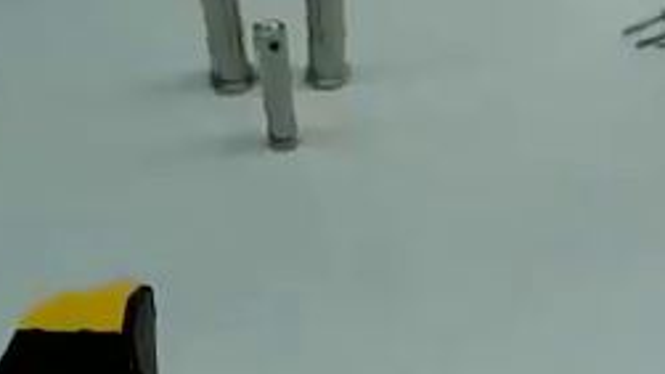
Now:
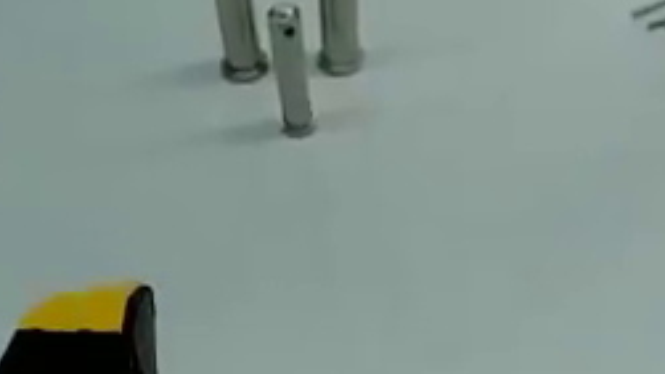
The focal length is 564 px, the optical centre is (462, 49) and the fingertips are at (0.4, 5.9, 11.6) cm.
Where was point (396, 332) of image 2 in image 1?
[381, 336]
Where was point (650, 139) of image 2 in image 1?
[638, 155]
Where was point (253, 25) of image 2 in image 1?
[241, 37]
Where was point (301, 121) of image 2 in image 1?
[286, 134]
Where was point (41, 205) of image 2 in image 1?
[35, 207]
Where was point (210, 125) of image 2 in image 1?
[200, 135]
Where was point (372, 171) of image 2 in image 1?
[358, 182]
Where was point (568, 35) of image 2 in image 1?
[557, 52]
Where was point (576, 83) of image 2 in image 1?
[564, 99]
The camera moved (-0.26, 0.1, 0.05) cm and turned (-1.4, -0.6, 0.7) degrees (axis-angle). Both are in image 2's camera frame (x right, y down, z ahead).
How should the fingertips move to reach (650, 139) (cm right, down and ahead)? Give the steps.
In image 1: (638, 155)
Lens distortion: small
Without the rotation = (638, 155) rotated by (1.4, 0.6, -0.7) degrees = (645, 139)
Parallax in x = 645 - 650 = -5 px, too small to triangulate
Estimated depth ≈ 26.9 cm
Right of the camera ≈ 9.4 cm
Down from the camera ≈ 4.5 cm
From the fingertips = (right, down, depth) - fingertips = (9.4, 4.5, 26.9) - (0.4, 5.9, 11.6) = (9.0, -1.4, 15.3) cm
Between the fingers? no
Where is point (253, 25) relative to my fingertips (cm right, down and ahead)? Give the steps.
In image 1: (241, 37)
Lens distortion: small
Without the rotation = (241, 37) rotated by (1.4, 0.6, -0.7) degrees = (247, 26)
Parallax in x = 247 - 253 = -6 px, too small to triangulate
Estimated depth ≈ 26.8 cm
Right of the camera ≈ -10.5 cm
Down from the camera ≈ -1.2 cm
From the fingertips = (right, down, depth) - fingertips = (-10.5, -1.2, 26.8) - (0.4, 5.9, 11.6) = (-10.9, -7.1, 15.2) cm
Between the fingers? no
